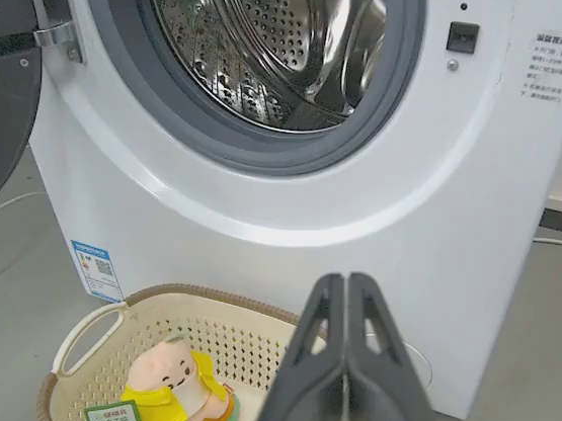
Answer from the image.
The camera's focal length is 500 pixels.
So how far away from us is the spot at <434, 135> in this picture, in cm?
43.8 centimeters
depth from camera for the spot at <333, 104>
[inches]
34.8 inches
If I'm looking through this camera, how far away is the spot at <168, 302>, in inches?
25.3 inches
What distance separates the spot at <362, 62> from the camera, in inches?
32.3 inches
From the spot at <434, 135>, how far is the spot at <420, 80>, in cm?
4.9 centimeters
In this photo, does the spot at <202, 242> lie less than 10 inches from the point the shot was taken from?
no
